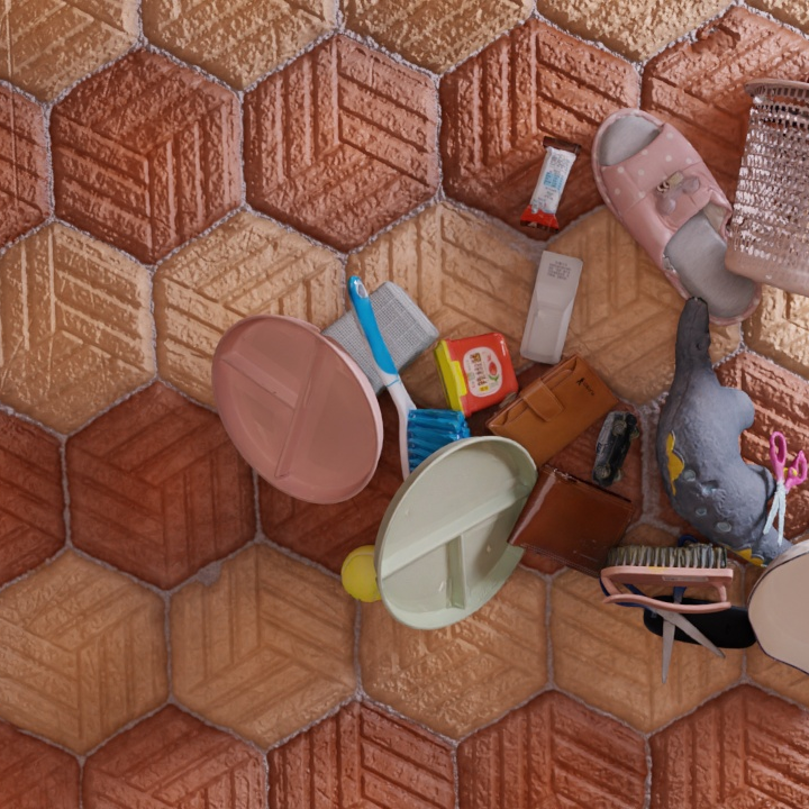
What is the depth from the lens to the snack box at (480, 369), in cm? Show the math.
Edge pixels: (449, 339), (469, 416)
Physical size parallel to the image plane ≈ 9.0 cm
Size in pixels = √((469 - 449)² + (416 - 339)²) = 80 px
Focal length ≈ 1030 px
Depth = focal length × physical size / size in pixels = 1030 × 9.0 / 80 = 115.9 cm
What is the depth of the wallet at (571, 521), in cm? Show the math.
Edge pixels: (526, 502), (620, 541)
Physical size parallel to the image plane ≈ 11.6 cm
Size in pixels = √((620 - 526)² + (541 - 502)²) = 102 px
Depth = focal length × physical size / size in pixels = 1030 × 11.6 / 102 = 117.1 cm
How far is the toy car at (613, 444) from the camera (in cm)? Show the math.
Edge pixels: (629, 411), (596, 484)
Physical size parallel to the image plane ≈ 9.2 cm
Size in pixels = √((629 - 596)² + (484 - 411)²) = 80 px
Depth = focal length × physical size / size in pixels = 1030 × 9.2 / 80 = 118.5 cm
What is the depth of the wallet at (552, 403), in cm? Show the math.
Edge pixels: (495, 435), (586, 361)
Physical size parallel to the image plane ≈ 13.2 cm
Size in pixels = √((586 - 495)² + (435 - 361)²) = 117 px
Depth = focal length × physical size / size in pixels = 1030 × 13.2 / 117 = 116.2 cm
